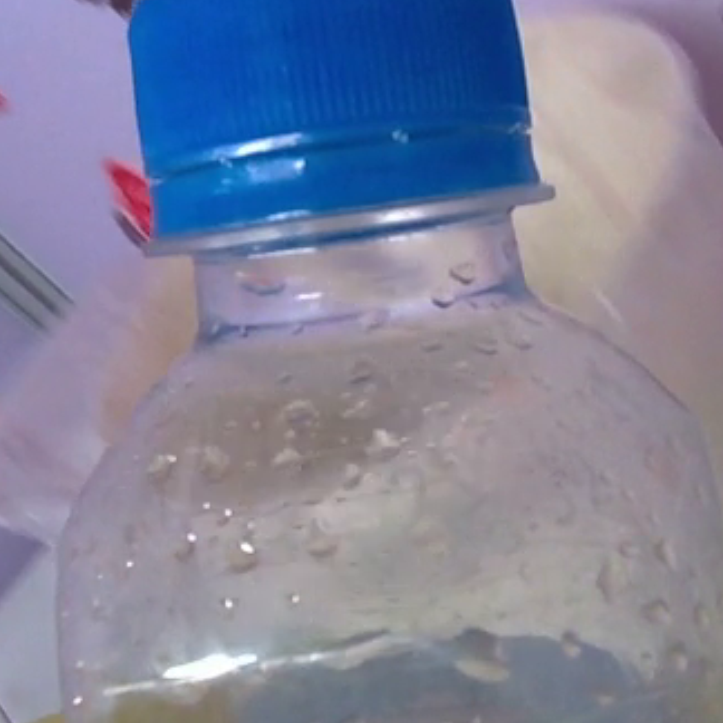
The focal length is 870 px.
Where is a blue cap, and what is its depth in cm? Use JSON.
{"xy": [331, 79], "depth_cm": 7.1}
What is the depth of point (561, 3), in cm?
39.3
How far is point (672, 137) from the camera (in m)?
0.258
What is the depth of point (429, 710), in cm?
6.5
